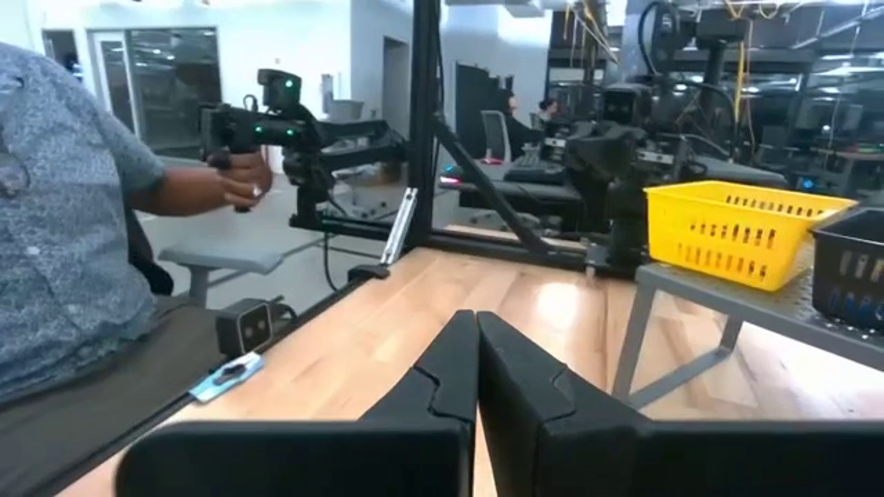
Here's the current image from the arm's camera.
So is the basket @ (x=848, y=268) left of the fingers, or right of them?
right
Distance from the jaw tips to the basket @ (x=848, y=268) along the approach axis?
14.3 cm
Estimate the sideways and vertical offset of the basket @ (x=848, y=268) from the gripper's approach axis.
22.7 cm right, 4.4 cm down
